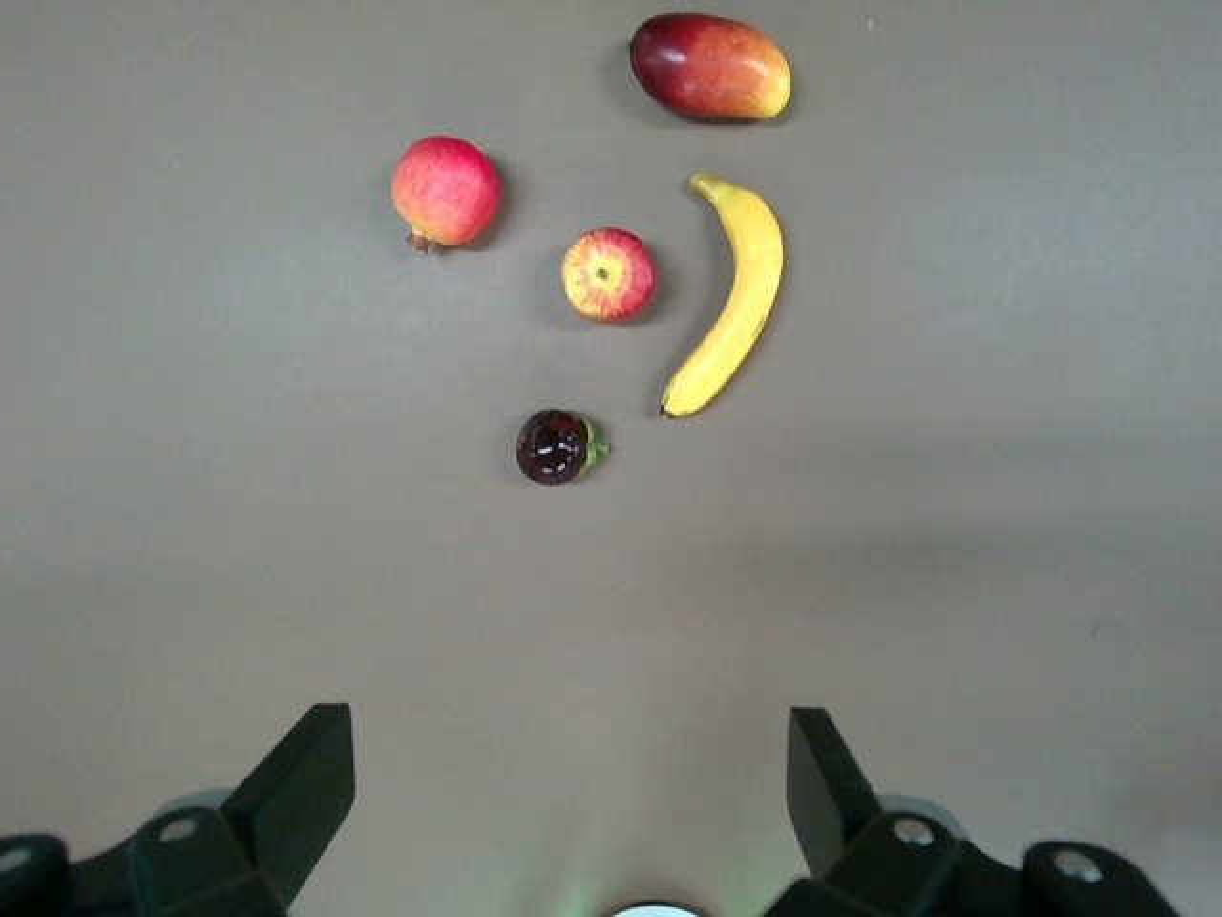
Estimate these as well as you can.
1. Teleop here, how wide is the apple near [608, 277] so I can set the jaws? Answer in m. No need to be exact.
0.07
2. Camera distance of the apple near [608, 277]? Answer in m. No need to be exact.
0.55
